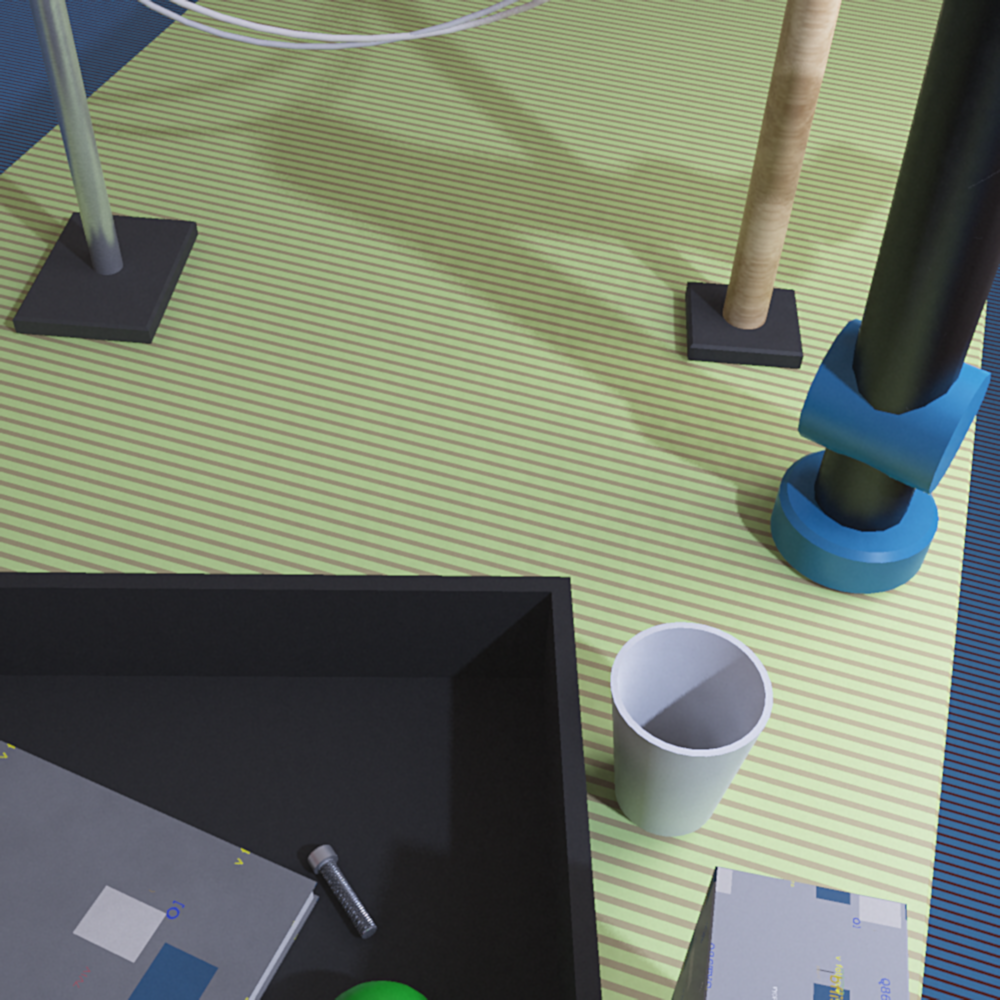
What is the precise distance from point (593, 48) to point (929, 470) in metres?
0.675

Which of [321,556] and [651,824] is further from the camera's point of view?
[321,556]

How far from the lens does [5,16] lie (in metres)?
2.513

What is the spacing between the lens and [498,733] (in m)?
0.641

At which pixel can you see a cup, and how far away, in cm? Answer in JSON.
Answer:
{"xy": [687, 710], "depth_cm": 61.7}

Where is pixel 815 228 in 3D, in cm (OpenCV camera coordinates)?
(24.4, -21.0, 97.1)

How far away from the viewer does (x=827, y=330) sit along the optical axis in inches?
34.79

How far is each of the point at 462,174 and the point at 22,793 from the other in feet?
1.995

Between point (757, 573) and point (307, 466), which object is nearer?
point (757, 573)

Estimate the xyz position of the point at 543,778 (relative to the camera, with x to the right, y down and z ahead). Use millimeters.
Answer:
(22, 138, 623)

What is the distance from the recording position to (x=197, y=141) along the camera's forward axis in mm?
1026

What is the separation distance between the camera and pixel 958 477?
78.6 centimetres

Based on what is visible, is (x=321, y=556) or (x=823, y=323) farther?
(x=823, y=323)

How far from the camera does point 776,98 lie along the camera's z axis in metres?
0.740

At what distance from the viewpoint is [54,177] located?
3.223 ft

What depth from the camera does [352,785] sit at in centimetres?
61.7

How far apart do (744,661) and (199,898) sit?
26.7 centimetres

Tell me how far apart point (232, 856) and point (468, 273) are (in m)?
0.484
